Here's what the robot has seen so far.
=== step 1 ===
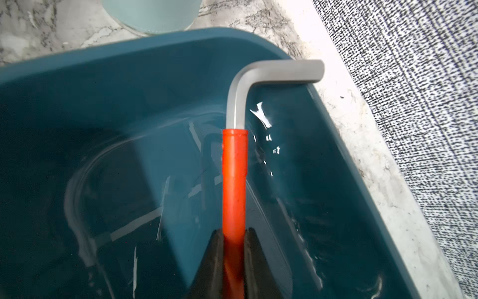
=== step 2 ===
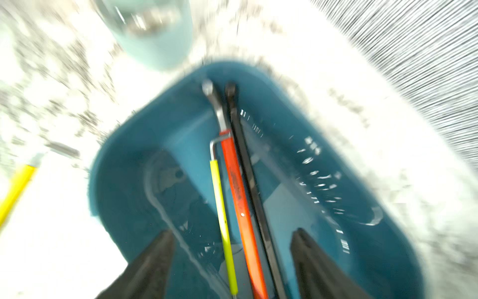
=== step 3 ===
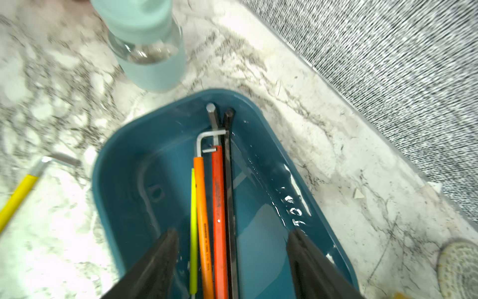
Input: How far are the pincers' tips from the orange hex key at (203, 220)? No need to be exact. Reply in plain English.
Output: About 10 cm.
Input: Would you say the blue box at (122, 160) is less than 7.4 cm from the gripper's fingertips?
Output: nope
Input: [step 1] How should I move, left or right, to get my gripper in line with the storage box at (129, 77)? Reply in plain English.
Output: Left, as far as I can tell.
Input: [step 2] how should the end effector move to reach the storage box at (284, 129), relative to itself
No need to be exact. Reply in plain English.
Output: To get to the storage box at (284, 129): 5 cm to the right, 3 cm up and 9 cm forward.
